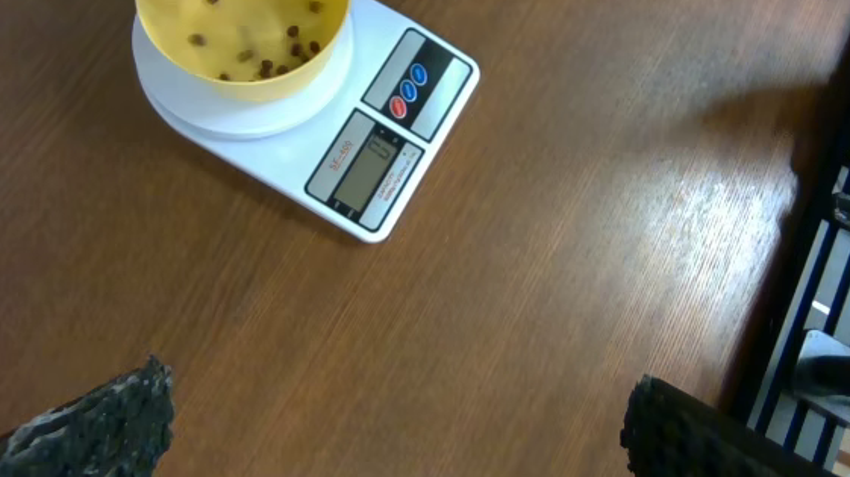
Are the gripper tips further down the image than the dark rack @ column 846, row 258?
Yes.
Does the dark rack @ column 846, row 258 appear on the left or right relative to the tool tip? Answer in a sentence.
The side of the gripper that the dark rack @ column 846, row 258 is on is the right.
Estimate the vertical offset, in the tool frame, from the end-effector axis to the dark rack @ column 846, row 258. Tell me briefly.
You'd move 98 mm down.
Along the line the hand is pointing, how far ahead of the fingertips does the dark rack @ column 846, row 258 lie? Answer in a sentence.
The approach-axis offset between the TCP and the dark rack @ column 846, row 258 is 227 mm.
